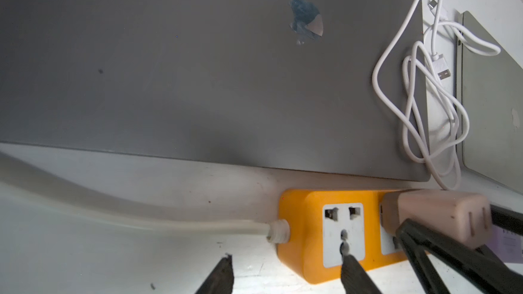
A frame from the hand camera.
- In this picture, the purple power strip is left of the gripper or right?
- right
- Would a 20 cm advance of the TCP along its approach vector fall short of the purple power strip?
- no
